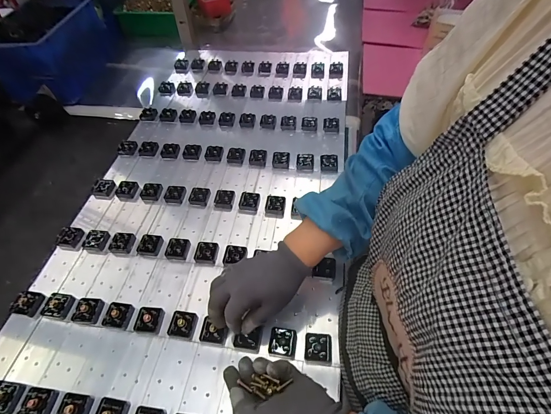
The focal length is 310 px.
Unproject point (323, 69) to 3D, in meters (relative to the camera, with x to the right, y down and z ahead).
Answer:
(0.134, -0.386, 0.865)

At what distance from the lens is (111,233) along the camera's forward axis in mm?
563

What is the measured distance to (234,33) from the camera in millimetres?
1126

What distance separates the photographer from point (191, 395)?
402mm

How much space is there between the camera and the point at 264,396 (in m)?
0.353

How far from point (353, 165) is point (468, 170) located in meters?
0.201

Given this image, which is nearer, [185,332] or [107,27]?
[185,332]

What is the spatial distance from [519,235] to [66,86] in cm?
103.3

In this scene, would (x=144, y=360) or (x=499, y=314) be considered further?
(x=144, y=360)

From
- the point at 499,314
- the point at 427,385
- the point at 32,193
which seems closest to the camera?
the point at 499,314

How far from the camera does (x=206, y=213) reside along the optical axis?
1.926 feet

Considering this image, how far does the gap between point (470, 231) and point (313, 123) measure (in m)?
0.570

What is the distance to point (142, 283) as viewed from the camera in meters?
0.503

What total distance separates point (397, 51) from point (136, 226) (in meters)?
0.955

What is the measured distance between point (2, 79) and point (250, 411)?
3.410 feet

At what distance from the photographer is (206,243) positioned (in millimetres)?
526

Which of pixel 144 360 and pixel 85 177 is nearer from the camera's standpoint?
pixel 144 360

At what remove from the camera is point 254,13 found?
3.947 ft

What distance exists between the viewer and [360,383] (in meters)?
0.332

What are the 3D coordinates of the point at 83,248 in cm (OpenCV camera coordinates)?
(-34.0, 7.4, 54.3)

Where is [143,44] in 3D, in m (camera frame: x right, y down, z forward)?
(-0.482, -0.594, 1.123)

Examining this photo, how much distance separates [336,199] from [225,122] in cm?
44.3

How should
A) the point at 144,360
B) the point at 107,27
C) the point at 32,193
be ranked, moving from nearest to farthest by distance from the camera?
the point at 144,360, the point at 32,193, the point at 107,27
